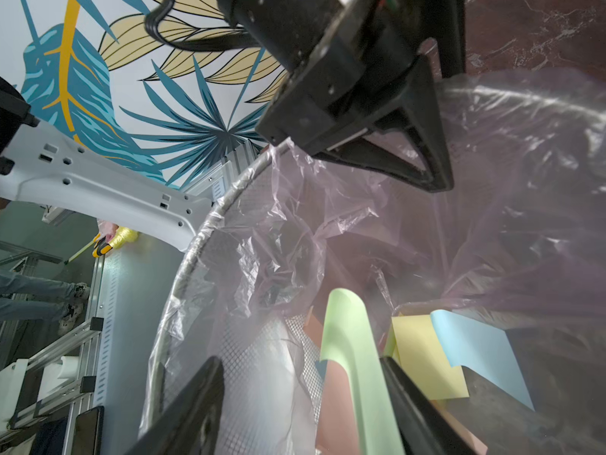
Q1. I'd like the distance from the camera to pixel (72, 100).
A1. 0.468 m.

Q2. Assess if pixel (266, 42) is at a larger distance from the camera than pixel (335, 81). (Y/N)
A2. Y.

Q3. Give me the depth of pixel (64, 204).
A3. 0.247 m.

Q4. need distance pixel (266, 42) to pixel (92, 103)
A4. 0.564 m.

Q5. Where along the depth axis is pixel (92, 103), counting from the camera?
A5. 0.481 m.

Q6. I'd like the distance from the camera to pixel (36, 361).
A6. 0.670 m.

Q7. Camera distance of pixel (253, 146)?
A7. 0.628 m.

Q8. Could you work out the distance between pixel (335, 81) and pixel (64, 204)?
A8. 0.297 m.

